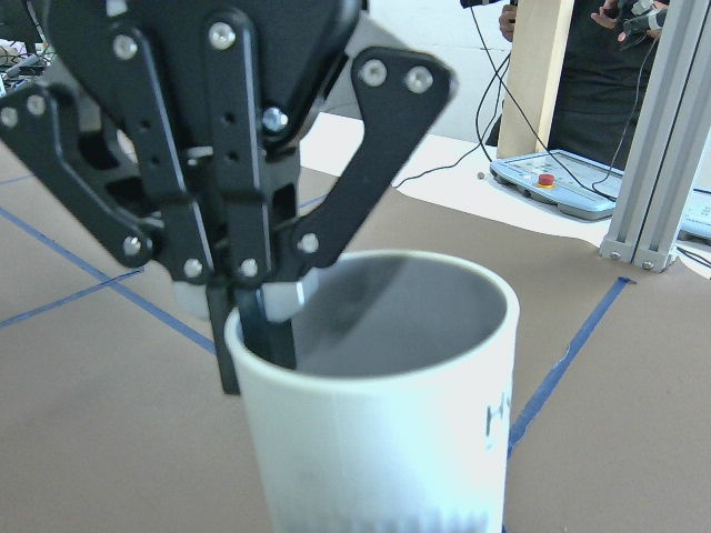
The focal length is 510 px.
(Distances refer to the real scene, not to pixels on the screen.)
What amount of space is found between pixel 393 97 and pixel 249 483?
27.3 centimetres

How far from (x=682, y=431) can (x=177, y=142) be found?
381 mm

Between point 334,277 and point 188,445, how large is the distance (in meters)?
0.236

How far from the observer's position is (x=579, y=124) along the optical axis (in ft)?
4.339

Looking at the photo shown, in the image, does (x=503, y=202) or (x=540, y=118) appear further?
(x=540, y=118)

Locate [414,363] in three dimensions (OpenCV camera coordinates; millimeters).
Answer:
(19, 32, 165)

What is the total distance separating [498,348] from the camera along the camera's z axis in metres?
0.116

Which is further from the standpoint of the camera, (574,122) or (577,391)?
(574,122)

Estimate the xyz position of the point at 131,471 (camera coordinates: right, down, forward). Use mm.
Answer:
(-140, 128, 318)

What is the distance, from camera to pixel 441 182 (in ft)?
3.589

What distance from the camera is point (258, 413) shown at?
0.122 metres

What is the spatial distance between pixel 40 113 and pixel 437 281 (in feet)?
0.375

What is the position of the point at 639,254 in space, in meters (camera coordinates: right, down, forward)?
(0.296, -0.010, 0.539)

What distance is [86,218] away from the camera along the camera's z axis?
135mm

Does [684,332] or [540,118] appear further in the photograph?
[540,118]

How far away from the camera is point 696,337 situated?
1.478 ft

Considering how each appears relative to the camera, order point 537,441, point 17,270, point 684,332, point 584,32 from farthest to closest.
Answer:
1. point 584,32
2. point 17,270
3. point 684,332
4. point 537,441

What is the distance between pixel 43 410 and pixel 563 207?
0.848 m

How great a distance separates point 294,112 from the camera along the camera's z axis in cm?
12.0

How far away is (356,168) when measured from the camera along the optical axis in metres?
0.121

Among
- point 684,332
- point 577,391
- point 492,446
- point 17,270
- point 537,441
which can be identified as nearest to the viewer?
point 492,446

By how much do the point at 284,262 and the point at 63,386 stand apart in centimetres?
33.5

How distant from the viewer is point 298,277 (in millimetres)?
135
